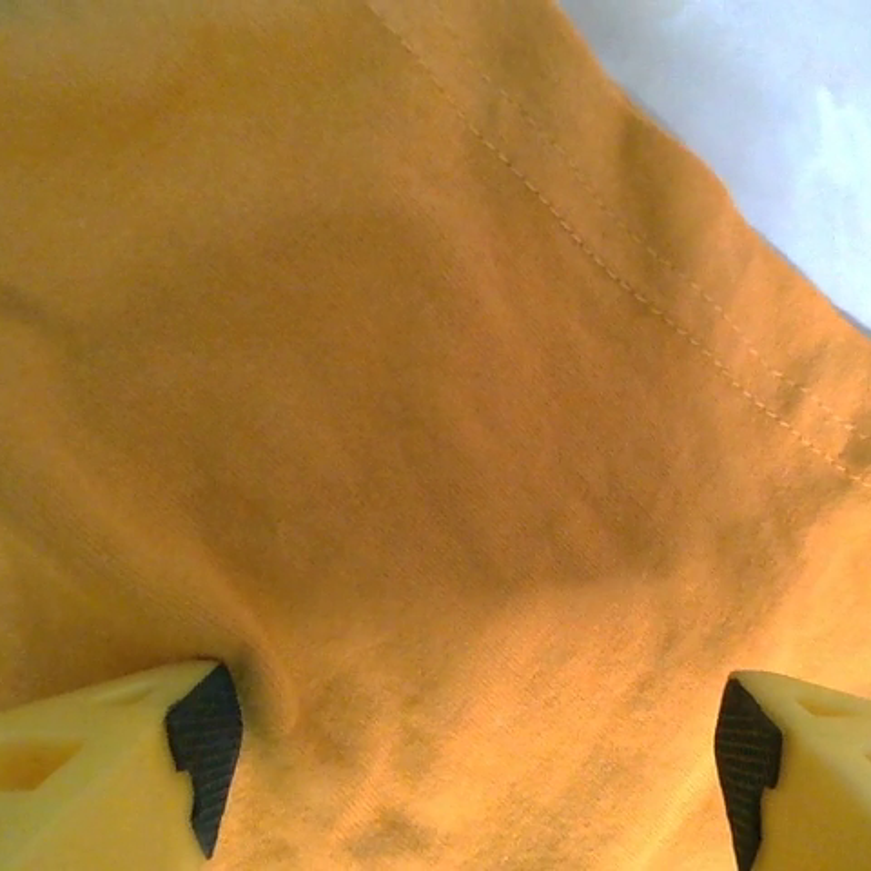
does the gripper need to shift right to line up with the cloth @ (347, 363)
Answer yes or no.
no

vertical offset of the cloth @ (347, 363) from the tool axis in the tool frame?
Up: 0.039 m.

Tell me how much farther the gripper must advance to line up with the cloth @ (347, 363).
About 0.023 m.

